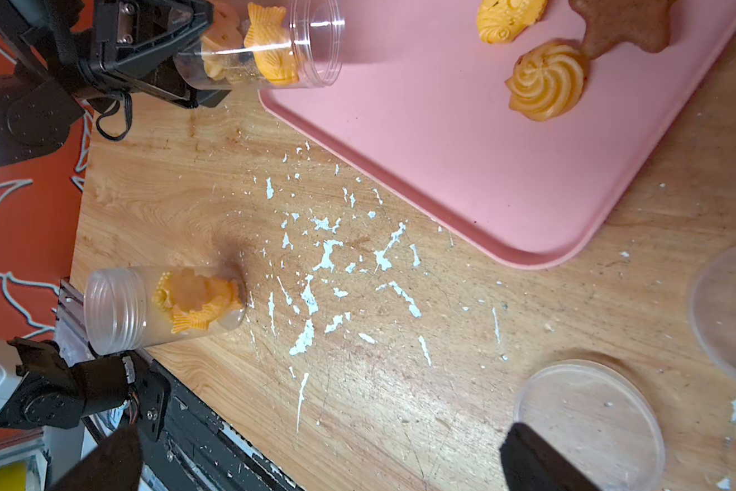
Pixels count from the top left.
Q: If we keep only the pixel columns to the left of the cookies @ (268, 42)'s center, is the brown star @ (631, 3)'s center kept?
A: No
Q: Measured horizontally, which side edge of the photo is a longer distance from the brown star @ (631, 3): right or left?
A: Left
Q: If the arm jogs its gripper a bit to the left in the camera image, does that move it away from or toward the cookies @ (268, 42)?
A: Toward
